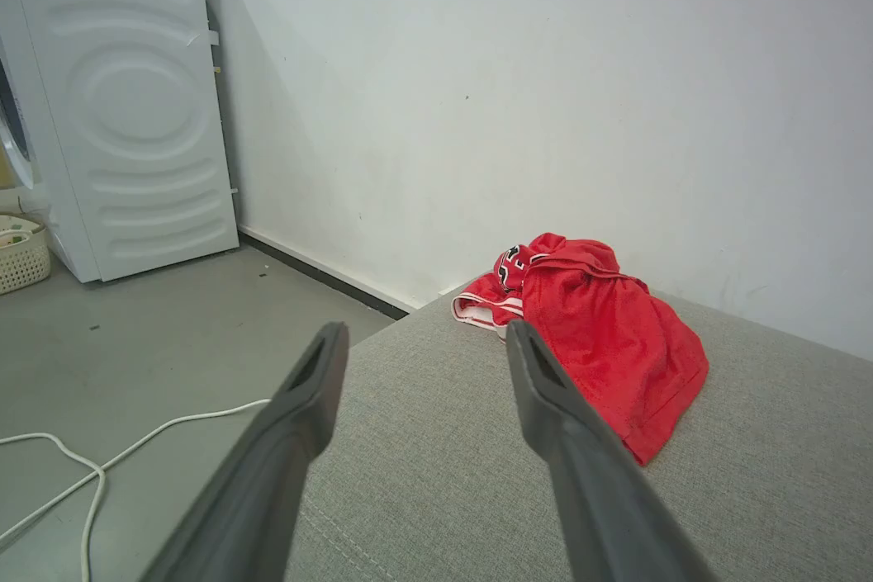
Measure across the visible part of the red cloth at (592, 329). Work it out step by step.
Physical size ≈ 21.7 cm
Opposite edges: (499, 256), (688, 405)
Size in pixels = √((688 − 499)² + (405 − 256)²) = 241 px
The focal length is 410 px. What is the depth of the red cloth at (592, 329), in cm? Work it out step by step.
Depth = focal length × physical size / size in pixels = 410 × 21.7 / 241 = 36.9 cm
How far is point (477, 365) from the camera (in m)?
0.365
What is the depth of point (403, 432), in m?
0.305
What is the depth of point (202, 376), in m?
0.884
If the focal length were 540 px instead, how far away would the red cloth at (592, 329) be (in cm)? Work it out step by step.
Depth = focal length × physical size / size in pixels = 540 × 21.7 / 241 = 48.6 cm
